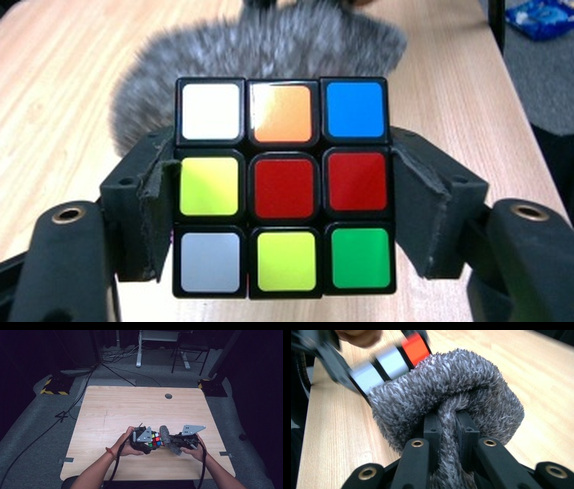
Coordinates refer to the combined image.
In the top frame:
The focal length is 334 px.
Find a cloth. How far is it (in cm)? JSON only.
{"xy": [261, 49], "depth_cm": 12.7}
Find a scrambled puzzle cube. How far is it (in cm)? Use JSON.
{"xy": [284, 184], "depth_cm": 8.7}
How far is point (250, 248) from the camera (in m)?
0.084
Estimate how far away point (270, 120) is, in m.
0.091
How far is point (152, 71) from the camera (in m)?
0.130
